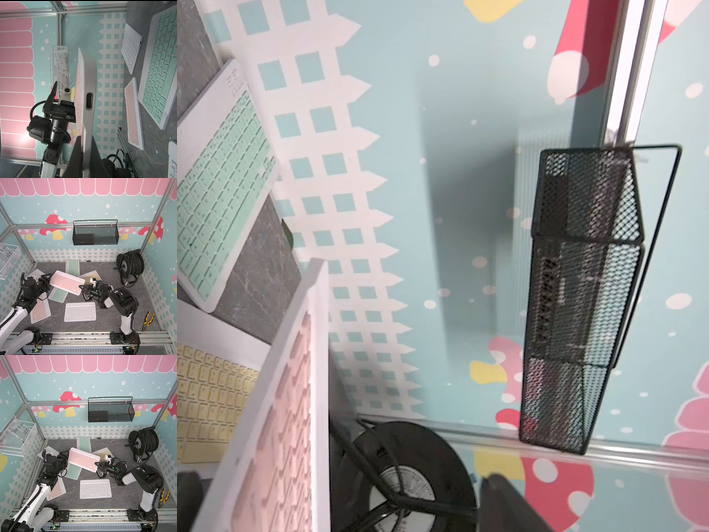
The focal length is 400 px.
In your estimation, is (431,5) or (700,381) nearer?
(431,5)

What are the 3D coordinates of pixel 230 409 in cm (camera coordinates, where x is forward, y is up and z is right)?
(39.8, -15.3, -23.8)

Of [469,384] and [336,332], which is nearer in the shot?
[336,332]

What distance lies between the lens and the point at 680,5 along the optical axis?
0.439 m

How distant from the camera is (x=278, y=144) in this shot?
505 mm

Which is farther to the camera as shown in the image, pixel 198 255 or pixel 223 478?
pixel 198 255

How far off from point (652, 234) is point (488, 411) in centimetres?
49.5

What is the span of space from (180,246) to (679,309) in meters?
0.690

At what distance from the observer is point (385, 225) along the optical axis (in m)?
0.595

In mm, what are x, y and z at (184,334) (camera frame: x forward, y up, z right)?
(325, -61, -243)

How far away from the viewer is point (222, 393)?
382mm

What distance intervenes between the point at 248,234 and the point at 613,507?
2.763 feet

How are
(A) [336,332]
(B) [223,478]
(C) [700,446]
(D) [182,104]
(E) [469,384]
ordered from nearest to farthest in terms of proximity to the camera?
1. (B) [223,478]
2. (D) [182,104]
3. (A) [336,332]
4. (E) [469,384]
5. (C) [700,446]

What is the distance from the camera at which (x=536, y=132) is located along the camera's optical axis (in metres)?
0.510

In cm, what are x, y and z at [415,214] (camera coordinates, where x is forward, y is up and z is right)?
(58.2, 6.8, -4.4)

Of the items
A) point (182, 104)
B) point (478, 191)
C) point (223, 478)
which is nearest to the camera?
point (223, 478)

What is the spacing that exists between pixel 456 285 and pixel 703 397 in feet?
1.569

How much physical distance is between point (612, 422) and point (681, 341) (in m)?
0.238

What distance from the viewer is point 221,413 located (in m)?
0.379

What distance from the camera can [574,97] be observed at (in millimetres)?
486

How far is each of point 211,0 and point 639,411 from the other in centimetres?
93.2

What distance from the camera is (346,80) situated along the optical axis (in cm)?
45.7

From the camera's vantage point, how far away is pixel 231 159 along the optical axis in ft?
1.338
